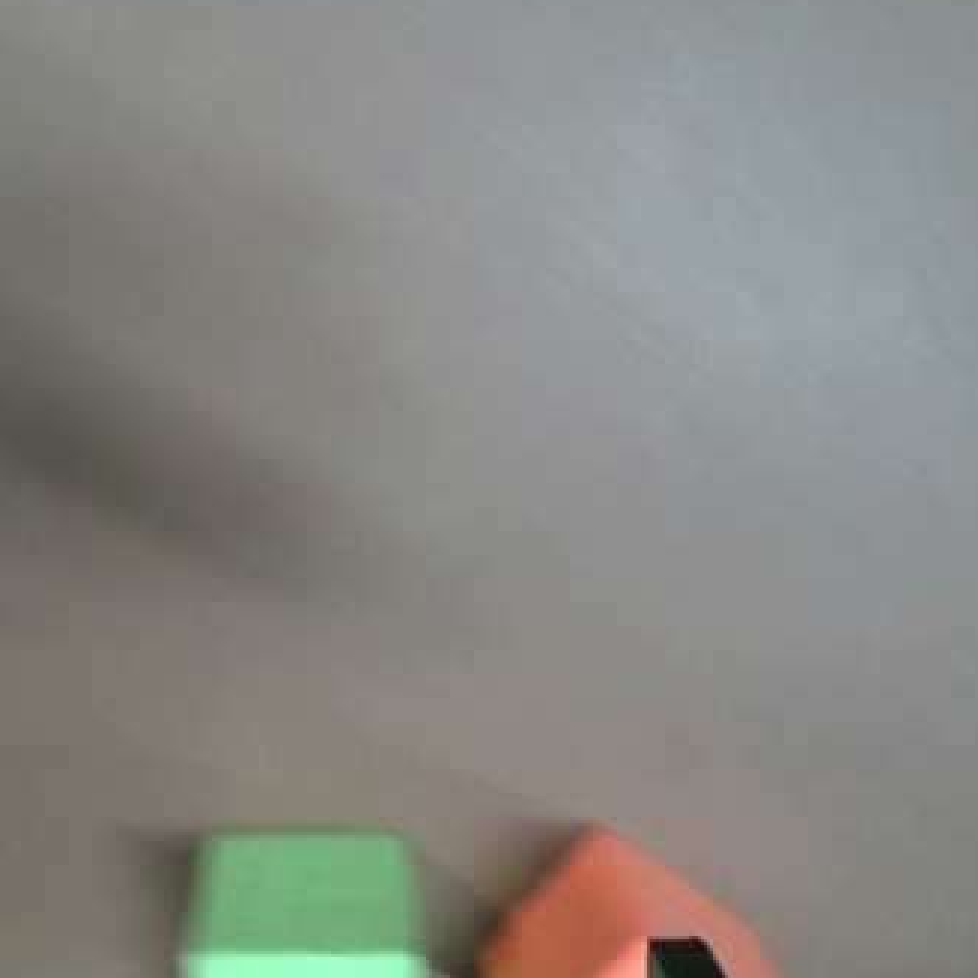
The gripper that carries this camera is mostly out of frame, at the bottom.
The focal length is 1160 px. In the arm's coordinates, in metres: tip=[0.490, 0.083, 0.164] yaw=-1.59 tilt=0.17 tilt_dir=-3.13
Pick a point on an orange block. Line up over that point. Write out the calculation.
Orange block: pixel (562, 964)
Where the gripper would land: (336, 572)
Gap right in the picture ≈ 0.061 m
Gap up in the picture ≈ -0.105 m
Picture right, in the arm's axes = (cos(yaw), sin(yaw)) = (cos(-1.59), sin(-1.59)) = (-0.019, -1.000)
Picture up, in the arm's axes = (-sin(yaw), cos(yaw)) = (1.000, -0.019)
Move = gap right · picture right + gap up · picture up = 0.061 · (-0.019, -1.000) + (-0.105) · (1.000, -0.019) = (-0.106, -0.059) m
Target = tip + move = (0.490, 0.083) + (-0.106, -0.059) = (0.384, 0.024) m
Length of the move = √((-0.106)² + (-0.059)²) = 0.121 m
Lined up already (within 0.02 m)? 0.121 ≥ 0.02, so no
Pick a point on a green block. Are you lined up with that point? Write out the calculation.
Green block: pixel (302, 955)
Where the gripper would land: (336, 572)
Gap right in the picture ≈ -0.010 m
Gap up in the picture ≈ -0.086 m
Picture right, in the arm's axes = (cos(yaw), sin(yaw)) = (cos(-1.59), sin(-1.59)) = (-0.019, -1.000)
Picture up, in the arm's axes = (-sin(yaw), cos(yaw)) = (1.000, -0.019)
Move = gap right · picture right + gap up · picture up = -0.010 · (-0.019, -1.000) + (-0.086) · (1.000, -0.019) = (-0.086, 0.012) m
Target = tip + move = (0.490, 0.083) + (-0.086, 0.012) = (0.404, 0.095) m
Length of the move = √((-0.086)² + 0.012²) = 0.087 m
Lined up (within 0.02 m)? 0.087 ≥ 0.02, so no
